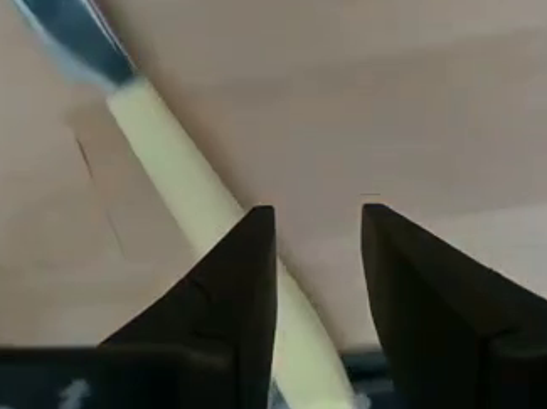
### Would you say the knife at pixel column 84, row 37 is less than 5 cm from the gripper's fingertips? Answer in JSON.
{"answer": false}

